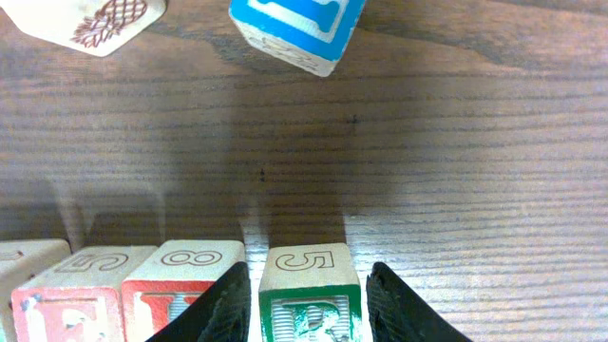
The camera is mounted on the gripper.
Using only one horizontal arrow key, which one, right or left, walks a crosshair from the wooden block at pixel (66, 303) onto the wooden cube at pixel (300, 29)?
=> Right.
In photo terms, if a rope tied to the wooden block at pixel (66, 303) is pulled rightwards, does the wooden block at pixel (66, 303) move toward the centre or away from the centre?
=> Toward the centre.
